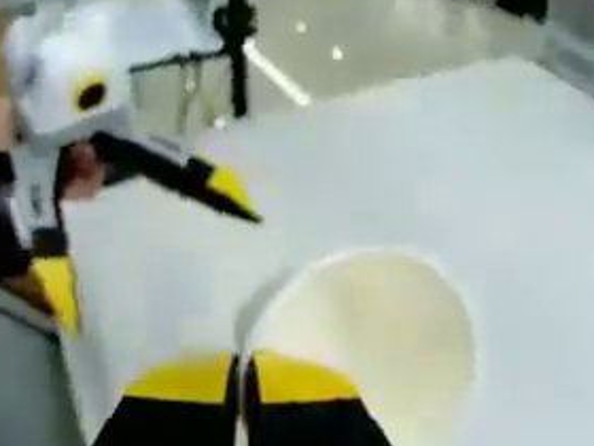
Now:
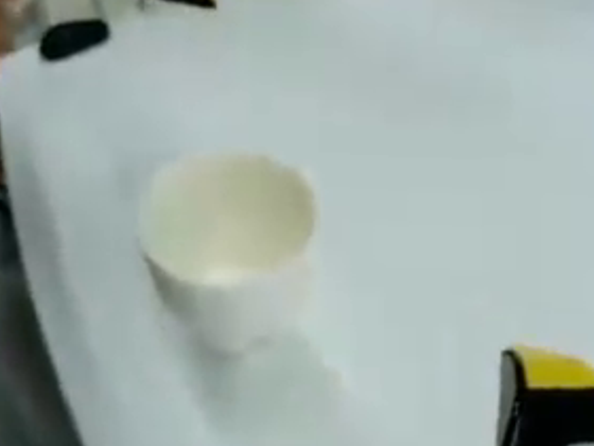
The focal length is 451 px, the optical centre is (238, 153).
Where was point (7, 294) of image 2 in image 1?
[62, 417]
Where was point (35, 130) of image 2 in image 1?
[81, 268]
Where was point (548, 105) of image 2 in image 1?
[527, 279]
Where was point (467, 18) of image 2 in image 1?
[477, 169]
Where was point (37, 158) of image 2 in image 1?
[83, 299]
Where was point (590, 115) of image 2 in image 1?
[565, 289]
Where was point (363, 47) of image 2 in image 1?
[372, 210]
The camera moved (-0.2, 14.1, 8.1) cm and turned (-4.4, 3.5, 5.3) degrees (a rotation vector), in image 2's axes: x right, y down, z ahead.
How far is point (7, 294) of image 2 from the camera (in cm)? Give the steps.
Same point in image 1: (62, 417)
Lens distortion: too large to triangulate
Depth ~ 28.4 cm
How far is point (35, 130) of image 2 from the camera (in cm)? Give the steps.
Same point in image 1: (81, 268)
Lens distortion: too large to triangulate
Depth ~ 42.3 cm
